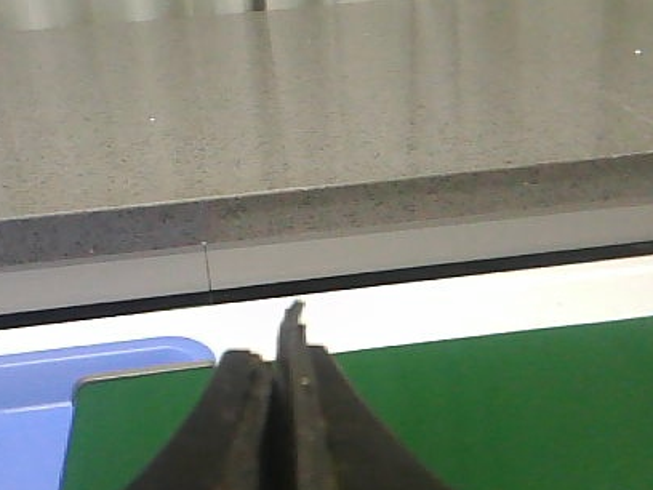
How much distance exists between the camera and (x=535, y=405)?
16.06 inches

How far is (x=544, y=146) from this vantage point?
634 millimetres

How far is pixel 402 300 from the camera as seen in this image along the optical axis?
0.622 m

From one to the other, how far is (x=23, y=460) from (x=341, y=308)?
0.254 m

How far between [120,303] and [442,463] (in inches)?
12.98

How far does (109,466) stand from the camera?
1.244 ft

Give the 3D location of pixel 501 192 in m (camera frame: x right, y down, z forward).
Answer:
(0.134, -0.040, 0.615)

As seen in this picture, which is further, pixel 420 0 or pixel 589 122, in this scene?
pixel 420 0

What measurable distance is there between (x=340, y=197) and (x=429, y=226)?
0.079m

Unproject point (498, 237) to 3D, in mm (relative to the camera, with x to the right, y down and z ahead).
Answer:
(138, -6, 644)

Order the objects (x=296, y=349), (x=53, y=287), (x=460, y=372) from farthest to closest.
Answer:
(x=53, y=287) > (x=460, y=372) > (x=296, y=349)

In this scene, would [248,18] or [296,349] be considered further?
[248,18]

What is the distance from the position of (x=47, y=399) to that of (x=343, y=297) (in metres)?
0.237

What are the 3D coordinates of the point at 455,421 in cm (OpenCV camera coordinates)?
(6.4, 8.8, 40.0)

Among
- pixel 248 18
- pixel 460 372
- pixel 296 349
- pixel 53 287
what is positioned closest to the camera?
pixel 296 349

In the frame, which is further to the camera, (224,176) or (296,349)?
(224,176)

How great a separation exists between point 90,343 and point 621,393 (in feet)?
1.213

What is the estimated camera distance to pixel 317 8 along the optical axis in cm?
115.6

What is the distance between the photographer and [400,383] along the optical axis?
427mm

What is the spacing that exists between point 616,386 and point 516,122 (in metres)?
0.325

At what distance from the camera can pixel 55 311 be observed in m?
0.613

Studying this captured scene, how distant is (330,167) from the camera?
2.047ft

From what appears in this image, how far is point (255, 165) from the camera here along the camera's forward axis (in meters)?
0.635
